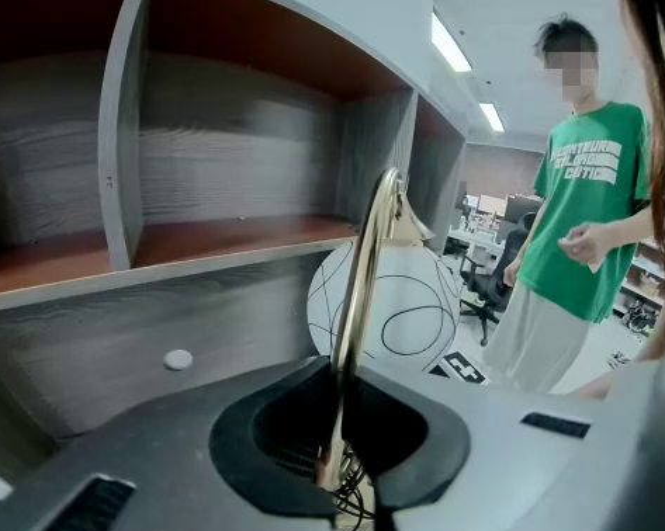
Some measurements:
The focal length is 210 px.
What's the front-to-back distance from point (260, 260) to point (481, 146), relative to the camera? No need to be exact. 3.50m.
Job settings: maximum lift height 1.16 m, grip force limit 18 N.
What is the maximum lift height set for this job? 1.16 m
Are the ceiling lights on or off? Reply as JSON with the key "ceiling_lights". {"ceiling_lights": "on"}
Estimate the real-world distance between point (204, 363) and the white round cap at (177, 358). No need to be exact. 0.05m.
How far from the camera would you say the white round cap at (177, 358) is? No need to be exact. 0.28m.
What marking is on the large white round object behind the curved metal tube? thin black curved lines
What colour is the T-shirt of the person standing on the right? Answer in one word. Green
